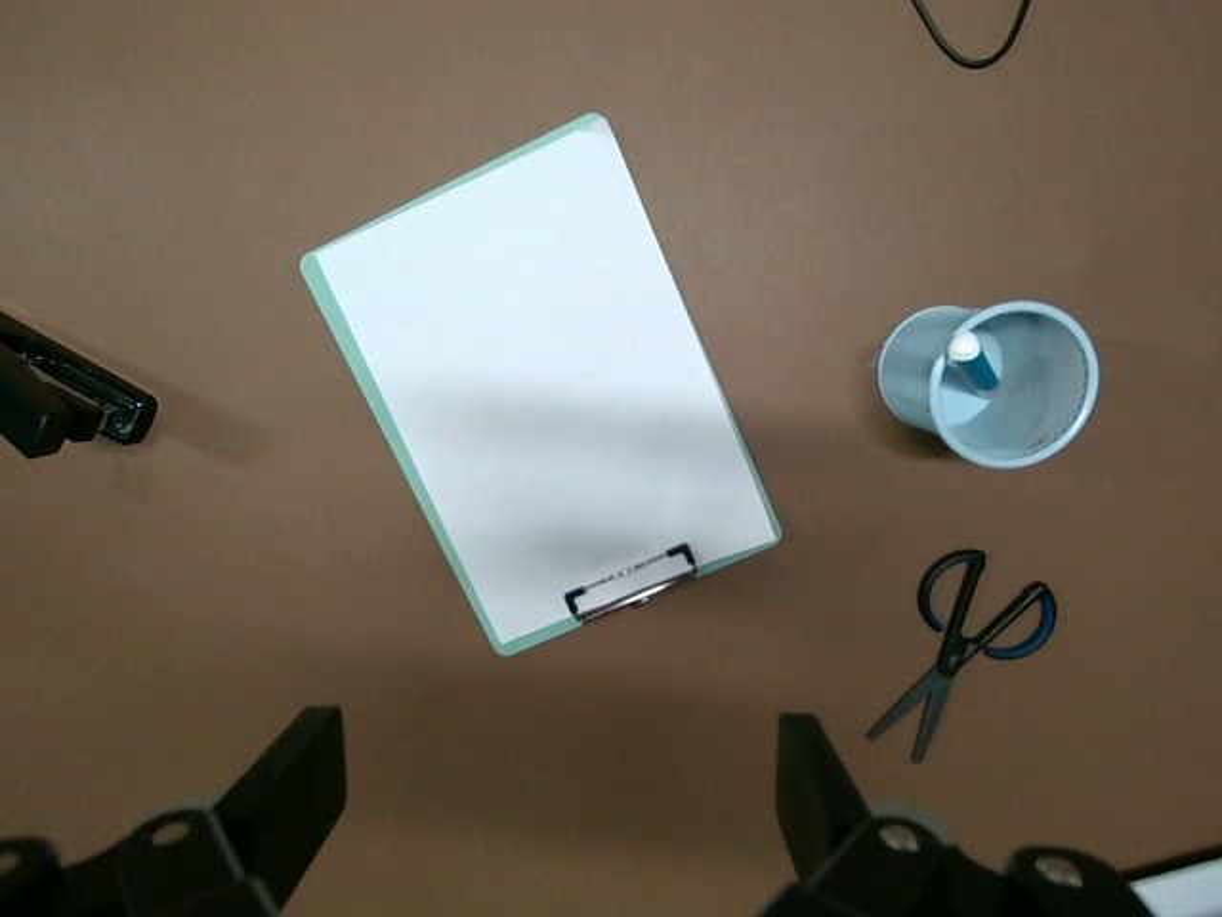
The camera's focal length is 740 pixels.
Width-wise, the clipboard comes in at 221 mm.
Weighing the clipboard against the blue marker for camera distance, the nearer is the blue marker.
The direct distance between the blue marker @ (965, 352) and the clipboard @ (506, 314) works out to 278 mm.
